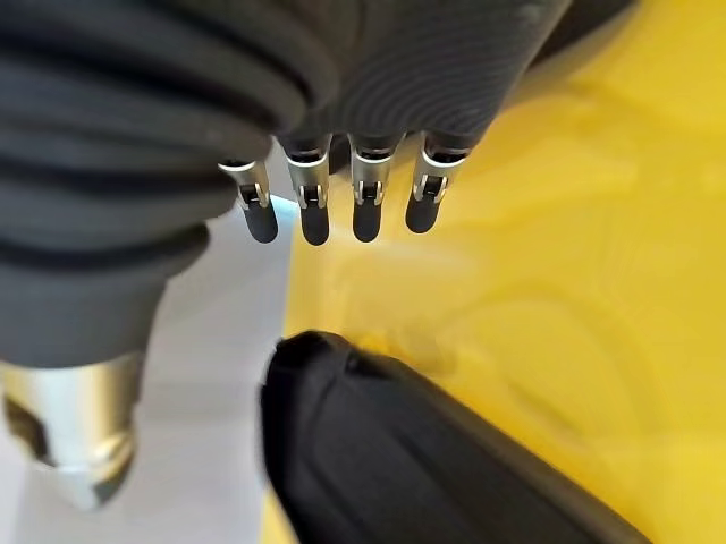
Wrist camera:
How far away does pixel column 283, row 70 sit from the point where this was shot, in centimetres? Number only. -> 6.8
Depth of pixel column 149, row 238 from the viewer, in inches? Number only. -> 3.6
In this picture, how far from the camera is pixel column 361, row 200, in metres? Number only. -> 0.194
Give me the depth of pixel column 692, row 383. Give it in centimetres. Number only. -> 15.3
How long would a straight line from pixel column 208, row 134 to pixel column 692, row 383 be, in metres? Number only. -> 0.207
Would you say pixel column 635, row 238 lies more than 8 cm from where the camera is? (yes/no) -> yes
